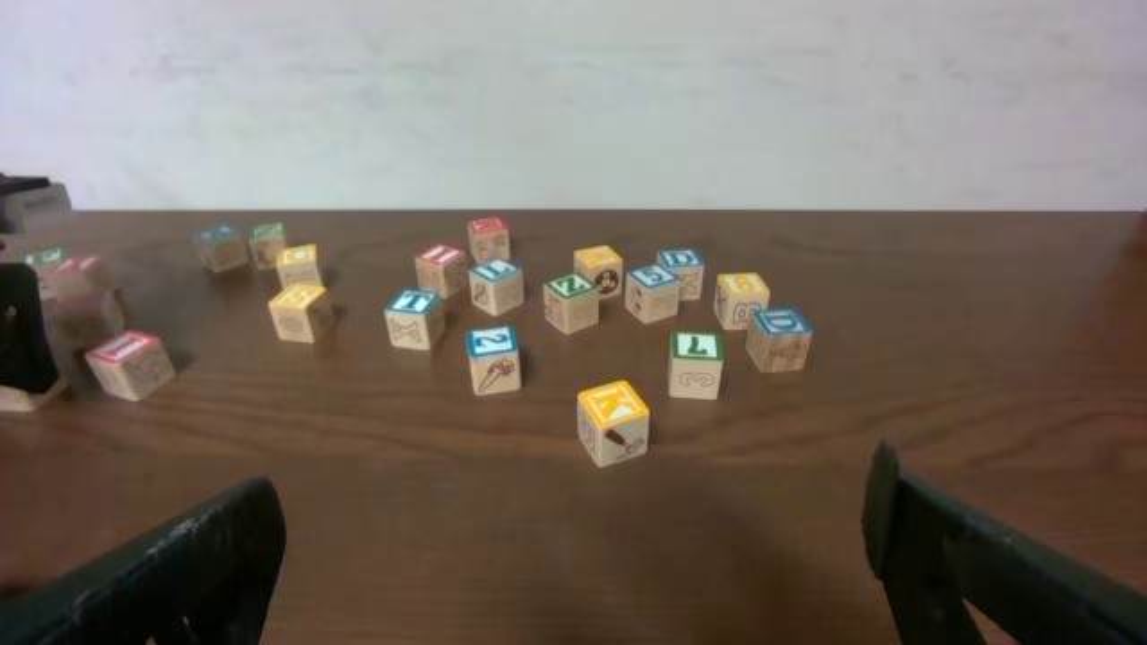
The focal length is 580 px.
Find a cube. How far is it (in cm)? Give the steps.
Location: (612, 405)
Edges: (601, 385), (626, 460)
Size in pixels = sqrt((626 - 601)**2 + (460 - 385)**2) = 79 px
Real size ~ 4.2 cm
Distance from the camera = focal length * real size / size in pixels = 580 * 4.2 / 79 = 30.8 cm
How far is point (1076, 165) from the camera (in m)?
0.58
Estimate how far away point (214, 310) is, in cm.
45.5
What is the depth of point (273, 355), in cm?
40.4
